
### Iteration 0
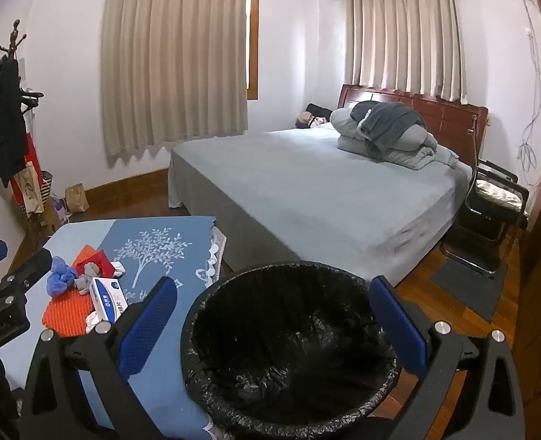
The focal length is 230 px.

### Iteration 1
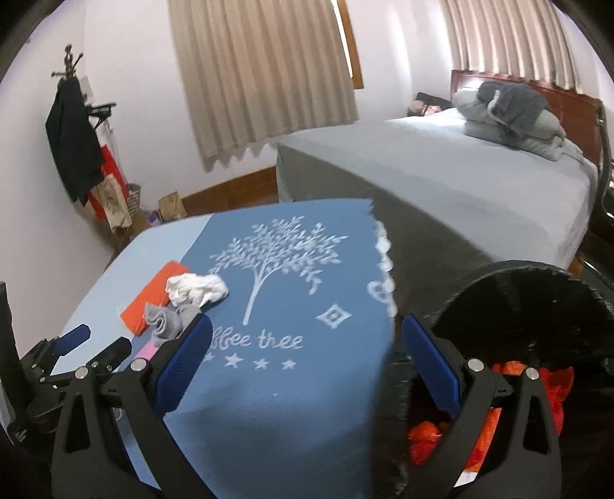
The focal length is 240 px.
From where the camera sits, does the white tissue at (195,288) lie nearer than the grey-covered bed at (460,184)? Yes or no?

yes

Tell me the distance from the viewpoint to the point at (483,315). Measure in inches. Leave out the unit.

7.6

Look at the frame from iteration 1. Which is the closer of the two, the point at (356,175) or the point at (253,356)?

point at (253,356)

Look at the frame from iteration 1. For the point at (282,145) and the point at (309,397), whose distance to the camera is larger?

point at (282,145)

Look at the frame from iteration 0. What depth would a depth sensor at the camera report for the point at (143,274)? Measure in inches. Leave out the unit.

17.2

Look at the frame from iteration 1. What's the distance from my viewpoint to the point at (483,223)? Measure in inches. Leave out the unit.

15.2

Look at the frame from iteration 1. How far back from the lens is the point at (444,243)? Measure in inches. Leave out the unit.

17.9

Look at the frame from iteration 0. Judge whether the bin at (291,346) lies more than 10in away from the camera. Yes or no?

yes

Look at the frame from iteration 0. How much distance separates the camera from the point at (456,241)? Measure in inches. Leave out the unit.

50.6

